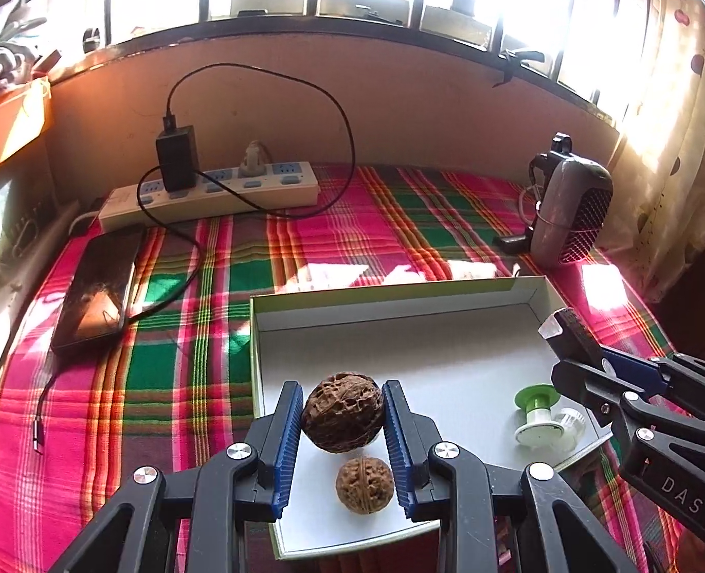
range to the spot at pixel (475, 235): 14 inches
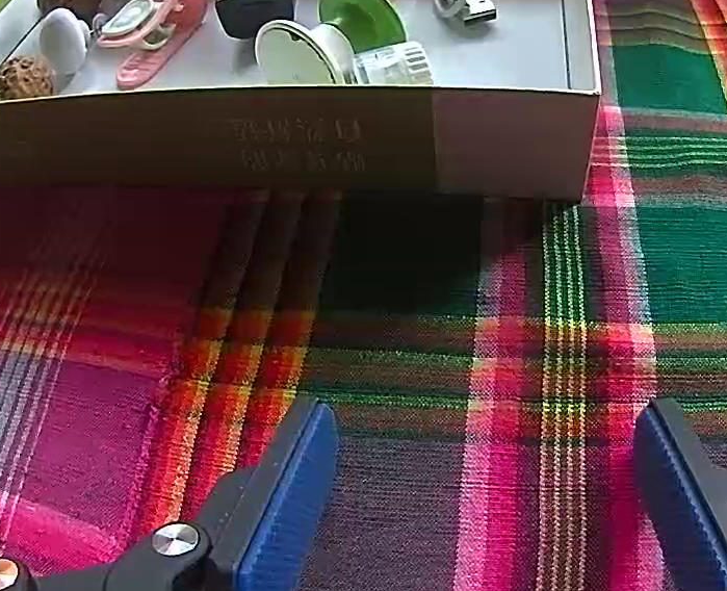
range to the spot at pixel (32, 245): 7 inches
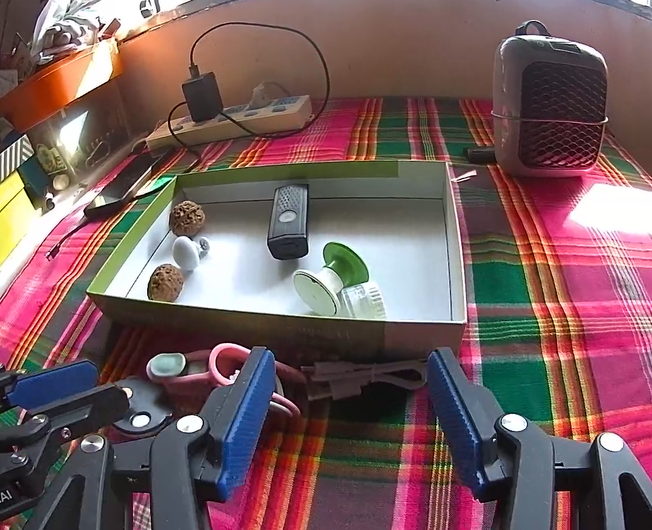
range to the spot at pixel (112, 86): 20 inches
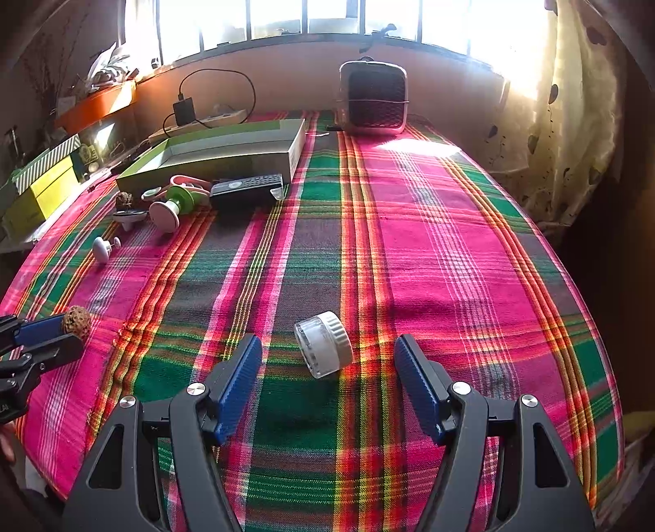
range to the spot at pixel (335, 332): 4 inches
